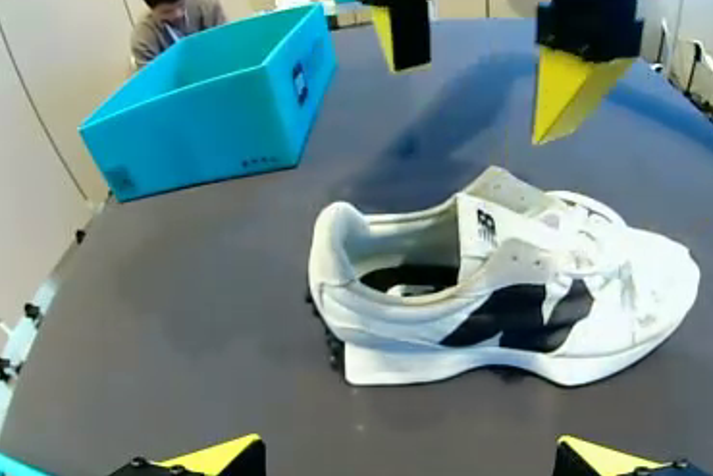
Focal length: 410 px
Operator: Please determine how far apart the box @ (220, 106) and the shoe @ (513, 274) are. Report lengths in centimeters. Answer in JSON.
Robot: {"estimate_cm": 38.0}
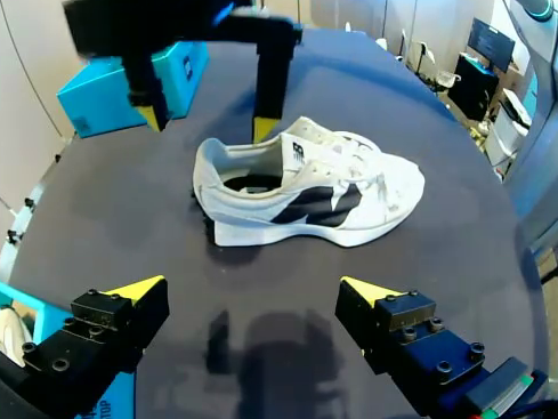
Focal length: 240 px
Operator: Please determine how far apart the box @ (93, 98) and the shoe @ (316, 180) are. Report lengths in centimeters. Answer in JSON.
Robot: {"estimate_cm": 48.1}
